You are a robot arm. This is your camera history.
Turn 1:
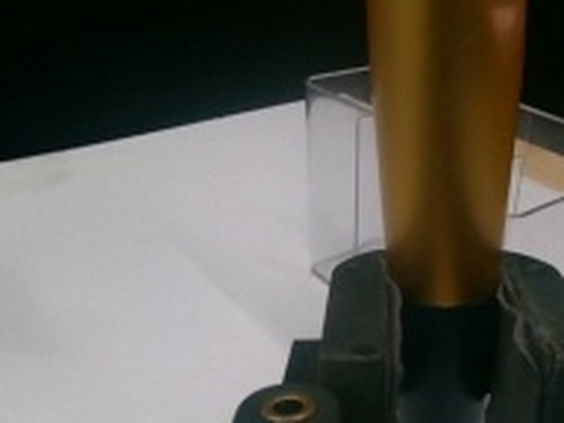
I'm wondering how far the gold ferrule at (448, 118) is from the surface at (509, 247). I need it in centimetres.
The gold ferrule at (448, 118) lies at a distance from the surface at (509, 247) of about 14.9 cm.

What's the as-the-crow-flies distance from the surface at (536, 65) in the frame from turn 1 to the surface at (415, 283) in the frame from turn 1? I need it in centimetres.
A straight line from the surface at (536, 65) in the frame from turn 1 to the surface at (415, 283) in the frame from turn 1 would be 161.4 cm long.

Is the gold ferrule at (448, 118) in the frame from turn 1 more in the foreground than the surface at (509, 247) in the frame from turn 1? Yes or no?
yes

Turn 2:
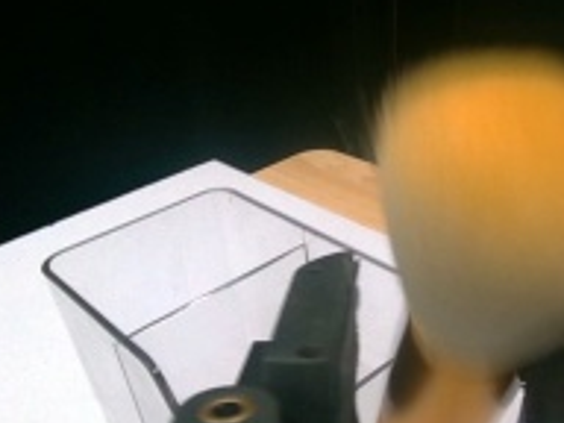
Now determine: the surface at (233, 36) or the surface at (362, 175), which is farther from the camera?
Of the pair the surface at (233, 36) and the surface at (362, 175), the one farther out is the surface at (233, 36).

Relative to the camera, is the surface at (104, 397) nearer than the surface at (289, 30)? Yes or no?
yes

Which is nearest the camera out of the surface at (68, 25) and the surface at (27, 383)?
When the surface at (68, 25) and the surface at (27, 383) are compared by distance to the camera, the closer is the surface at (27, 383).

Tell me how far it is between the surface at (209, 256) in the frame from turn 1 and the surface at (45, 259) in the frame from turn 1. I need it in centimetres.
The actual distance between the surface at (209, 256) in the frame from turn 1 and the surface at (45, 259) in the frame from turn 1 is close to 8.4 cm.

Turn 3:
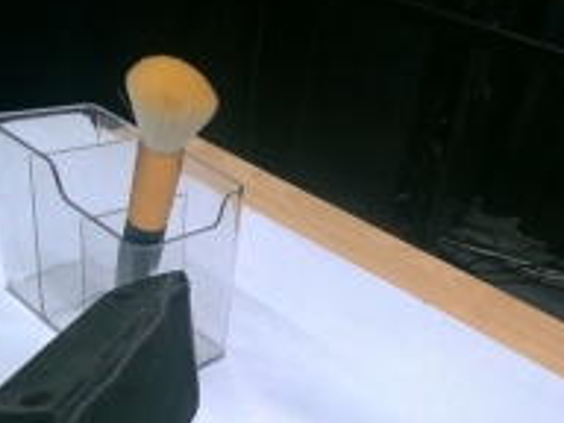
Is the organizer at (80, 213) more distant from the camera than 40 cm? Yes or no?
no

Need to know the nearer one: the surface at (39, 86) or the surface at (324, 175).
Of the surface at (39, 86) and the surface at (324, 175), nearest the camera position is the surface at (39, 86).

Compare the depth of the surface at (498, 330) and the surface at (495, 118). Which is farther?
Seen from the camera, of the surface at (498, 330) and the surface at (495, 118) the further one is the surface at (495, 118).

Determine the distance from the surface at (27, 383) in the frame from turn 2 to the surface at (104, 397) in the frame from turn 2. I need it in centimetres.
The estimated distance from the surface at (104, 397) in the frame from turn 2 to the surface at (27, 383) in the frame from turn 2 is 12.1 cm.

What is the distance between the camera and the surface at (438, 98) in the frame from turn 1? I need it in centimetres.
Relative to the camera, the surface at (438, 98) in the frame from turn 1 sits at a depth of 7.5 cm.

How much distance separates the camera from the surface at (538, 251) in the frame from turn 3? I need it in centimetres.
Along the camera's viewing axis, the surface at (538, 251) in the frame from turn 3 is 209.4 cm out.

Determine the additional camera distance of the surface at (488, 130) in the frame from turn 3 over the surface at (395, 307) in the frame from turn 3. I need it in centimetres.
From the viewpoint, the surface at (488, 130) in the frame from turn 3 is farther than the surface at (395, 307) in the frame from turn 3 by approximately 171.9 cm.

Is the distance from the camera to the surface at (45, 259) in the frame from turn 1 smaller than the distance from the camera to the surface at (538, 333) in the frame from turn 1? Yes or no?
no

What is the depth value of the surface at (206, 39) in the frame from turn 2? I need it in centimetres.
The surface at (206, 39) in the frame from turn 2 sits 108.5 cm from the camera.

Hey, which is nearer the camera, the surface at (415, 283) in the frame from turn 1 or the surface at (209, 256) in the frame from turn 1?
The surface at (415, 283) in the frame from turn 1 and the surface at (209, 256) in the frame from turn 1 differ in depth, and the closer of them is the surface at (415, 283) in the frame from turn 1.

